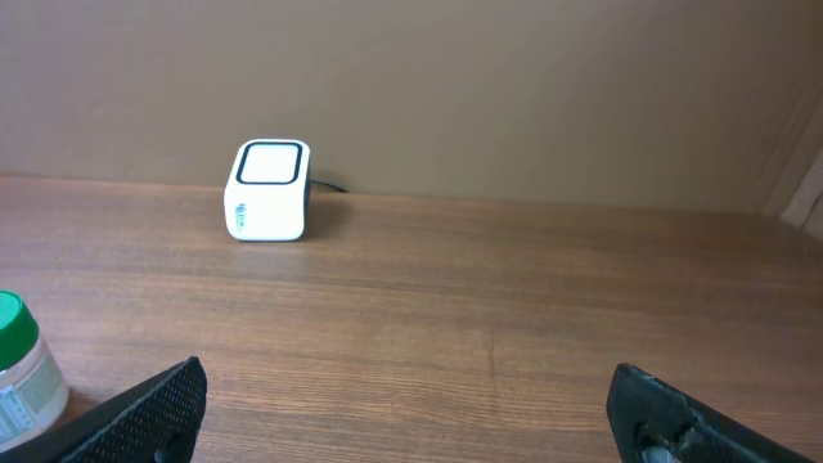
Question: Reading the photo as a north-up map, which of the white scanner seen at (266, 187) or the jar seen at (32, 383) would you reach first when walking in from its northern edge?
Answer: the white scanner

Question: Rotate the picture 90 degrees anticlockwise: which edge, top or bottom, is the jar seen at (32, 383) now closer to?
Answer: bottom

Question: Which direction, right or left, is a sideways-moving arm going if it passes over the white scanner seen at (266, 187) before the jar seen at (32, 383)?
Answer: left

Question: Dragging both straight at the camera, does the white scanner seen at (266, 187) reach it after the jar seen at (32, 383)?
Answer: yes

Question: From the camera's own point of view, is the white scanner seen at (266, 187) toward its right or left?
Answer: left

